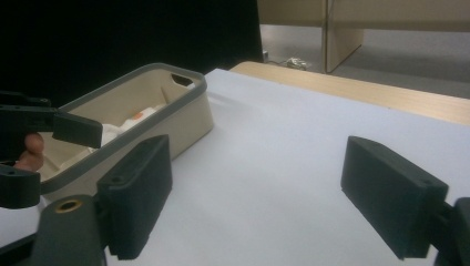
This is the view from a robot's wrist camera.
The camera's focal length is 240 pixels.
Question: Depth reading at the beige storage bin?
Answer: 482mm.

